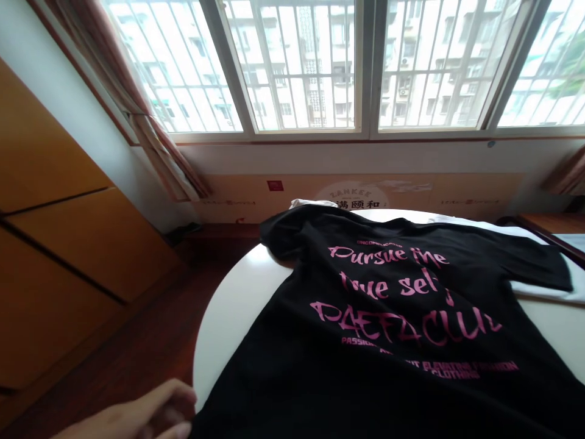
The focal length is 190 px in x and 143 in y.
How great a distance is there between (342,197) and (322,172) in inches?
10.79

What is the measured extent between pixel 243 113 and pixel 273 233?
112.7cm

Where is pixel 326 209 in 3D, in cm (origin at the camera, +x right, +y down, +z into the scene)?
(10.2, -3.8, 57.9)

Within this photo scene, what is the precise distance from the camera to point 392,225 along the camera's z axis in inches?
21.74

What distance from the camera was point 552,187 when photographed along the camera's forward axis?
0.850 meters

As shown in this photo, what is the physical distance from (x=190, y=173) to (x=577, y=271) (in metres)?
1.802

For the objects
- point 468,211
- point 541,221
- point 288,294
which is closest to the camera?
point 288,294

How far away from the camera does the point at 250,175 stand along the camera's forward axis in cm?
154.9

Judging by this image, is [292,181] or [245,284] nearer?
[245,284]

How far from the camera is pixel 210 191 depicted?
168.1 cm

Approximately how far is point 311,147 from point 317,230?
40.46 inches

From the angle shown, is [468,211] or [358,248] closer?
[358,248]

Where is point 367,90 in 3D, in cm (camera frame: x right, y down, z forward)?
(40.4, -93.4, 99.8)

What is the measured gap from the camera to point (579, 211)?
0.843m

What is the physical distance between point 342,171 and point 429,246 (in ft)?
3.444

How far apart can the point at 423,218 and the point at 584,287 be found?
1.290 ft

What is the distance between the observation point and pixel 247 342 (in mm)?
317

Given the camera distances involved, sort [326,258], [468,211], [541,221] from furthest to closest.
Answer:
[468,211]
[541,221]
[326,258]

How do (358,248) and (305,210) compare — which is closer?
(358,248)

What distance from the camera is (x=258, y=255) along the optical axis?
1.866 ft

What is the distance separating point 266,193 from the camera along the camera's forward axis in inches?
62.96

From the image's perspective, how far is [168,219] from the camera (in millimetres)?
1822

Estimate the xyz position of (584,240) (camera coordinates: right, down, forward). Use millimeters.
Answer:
(1382, 138, 601)
